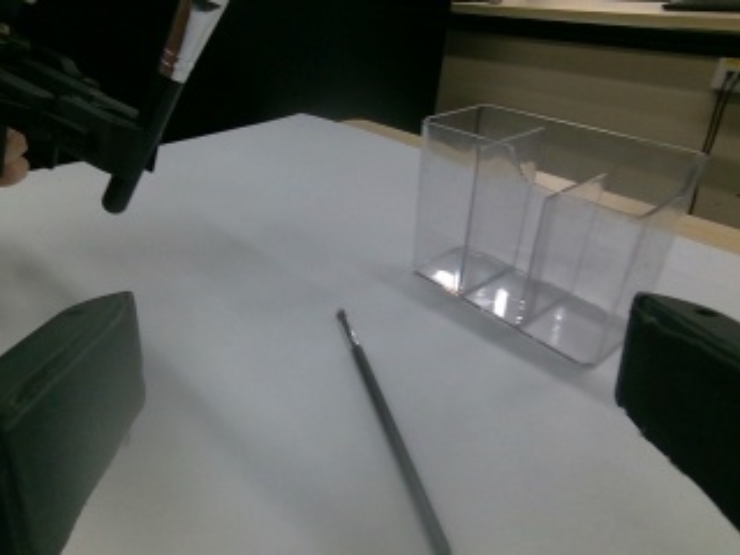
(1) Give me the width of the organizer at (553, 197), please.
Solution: ~13.0 cm.
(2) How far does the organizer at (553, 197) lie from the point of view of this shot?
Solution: ~23.3 cm.
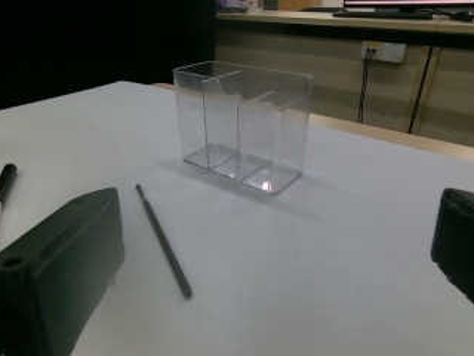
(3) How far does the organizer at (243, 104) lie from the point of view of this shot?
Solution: ~27.6 cm.
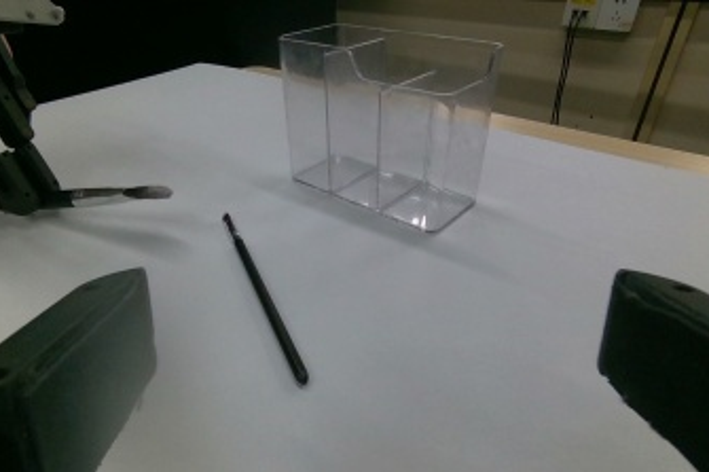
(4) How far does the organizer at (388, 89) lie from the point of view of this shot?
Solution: ~25.0 cm.
